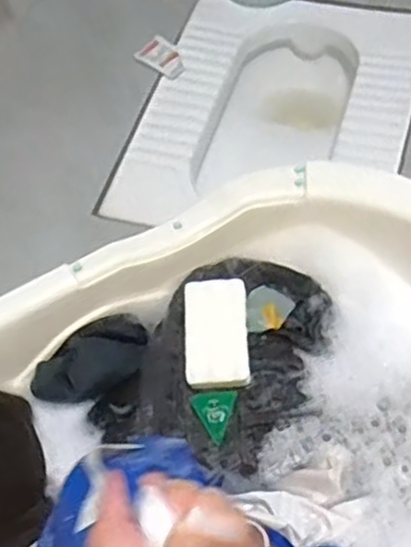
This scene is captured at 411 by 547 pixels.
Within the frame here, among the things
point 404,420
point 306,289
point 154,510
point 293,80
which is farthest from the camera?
point 293,80

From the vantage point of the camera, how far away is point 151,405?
777 millimetres

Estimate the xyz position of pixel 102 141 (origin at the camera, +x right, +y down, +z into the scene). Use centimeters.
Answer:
(-16.6, -21.4, 122.1)

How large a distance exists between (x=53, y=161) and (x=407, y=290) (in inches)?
25.06

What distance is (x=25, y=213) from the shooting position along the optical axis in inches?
45.64

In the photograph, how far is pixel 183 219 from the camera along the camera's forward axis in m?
0.852

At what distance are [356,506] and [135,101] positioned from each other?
0.810 m

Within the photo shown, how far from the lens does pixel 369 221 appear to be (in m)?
0.819

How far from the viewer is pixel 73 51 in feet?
4.369

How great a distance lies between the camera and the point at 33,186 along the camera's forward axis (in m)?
1.180

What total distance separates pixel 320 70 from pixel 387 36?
0.439 feet

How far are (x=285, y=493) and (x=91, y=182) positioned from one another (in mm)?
643

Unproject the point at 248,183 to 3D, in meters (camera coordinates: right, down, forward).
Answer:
(0.053, -0.107, 0.873)

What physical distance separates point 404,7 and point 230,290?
81.6cm

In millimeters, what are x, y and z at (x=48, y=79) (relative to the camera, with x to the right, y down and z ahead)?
(-266, -328, 1286)

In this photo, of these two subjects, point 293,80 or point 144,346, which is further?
point 293,80

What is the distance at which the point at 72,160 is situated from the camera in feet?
3.932

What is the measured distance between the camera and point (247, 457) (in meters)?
0.755

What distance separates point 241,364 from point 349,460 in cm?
15.3

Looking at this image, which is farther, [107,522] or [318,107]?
[318,107]

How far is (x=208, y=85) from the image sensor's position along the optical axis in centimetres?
127.6

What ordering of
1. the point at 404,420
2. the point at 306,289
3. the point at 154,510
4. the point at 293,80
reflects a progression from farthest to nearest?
the point at 293,80 > the point at 306,289 > the point at 404,420 > the point at 154,510

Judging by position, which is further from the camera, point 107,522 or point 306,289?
point 306,289
